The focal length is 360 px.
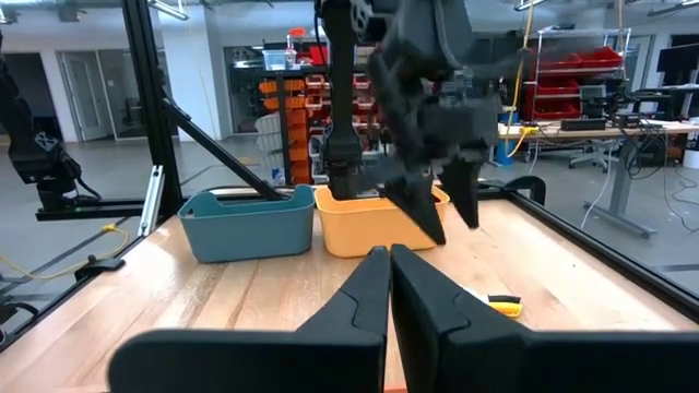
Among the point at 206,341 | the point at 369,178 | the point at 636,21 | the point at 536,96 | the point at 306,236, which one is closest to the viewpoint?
the point at 206,341

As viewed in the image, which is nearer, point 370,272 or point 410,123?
point 370,272

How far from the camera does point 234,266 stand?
0.524 m

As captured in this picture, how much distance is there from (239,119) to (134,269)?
4821 millimetres

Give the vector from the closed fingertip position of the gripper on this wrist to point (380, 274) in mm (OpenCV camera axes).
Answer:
(-4, -1, -27)

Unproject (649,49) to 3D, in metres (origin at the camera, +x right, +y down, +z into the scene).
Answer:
(3.635, -1.810, 4.276)

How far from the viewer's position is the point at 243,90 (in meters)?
5.013

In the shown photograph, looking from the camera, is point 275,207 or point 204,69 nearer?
point 275,207

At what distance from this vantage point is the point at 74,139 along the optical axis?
510.9 centimetres

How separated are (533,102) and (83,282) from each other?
3916 millimetres

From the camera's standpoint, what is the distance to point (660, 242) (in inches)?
92.54

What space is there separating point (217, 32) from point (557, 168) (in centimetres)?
473.5

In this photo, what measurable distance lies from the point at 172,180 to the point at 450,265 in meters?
0.583

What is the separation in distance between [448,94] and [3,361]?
499 mm

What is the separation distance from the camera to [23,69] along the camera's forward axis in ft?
15.585

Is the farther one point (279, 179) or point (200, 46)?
point (200, 46)

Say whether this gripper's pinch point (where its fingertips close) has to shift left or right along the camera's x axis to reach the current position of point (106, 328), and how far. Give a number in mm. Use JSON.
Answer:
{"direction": "left", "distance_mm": 286}

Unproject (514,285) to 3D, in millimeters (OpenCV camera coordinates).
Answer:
(207, 111, 445)

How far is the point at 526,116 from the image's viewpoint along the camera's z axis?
366.3 centimetres

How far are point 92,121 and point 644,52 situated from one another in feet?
24.344

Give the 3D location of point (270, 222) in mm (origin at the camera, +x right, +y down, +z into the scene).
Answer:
(-119, 36, 518)

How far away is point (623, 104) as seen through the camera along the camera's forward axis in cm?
332.2

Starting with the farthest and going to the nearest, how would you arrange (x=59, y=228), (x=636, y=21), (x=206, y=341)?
1. (x=636, y=21)
2. (x=59, y=228)
3. (x=206, y=341)

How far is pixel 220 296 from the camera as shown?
0.449 meters

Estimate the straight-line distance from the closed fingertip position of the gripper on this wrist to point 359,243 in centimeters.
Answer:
44.6

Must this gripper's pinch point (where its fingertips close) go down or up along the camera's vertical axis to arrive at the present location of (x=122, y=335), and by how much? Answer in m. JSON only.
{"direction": "down", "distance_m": 0.131}

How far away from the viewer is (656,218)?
2740mm
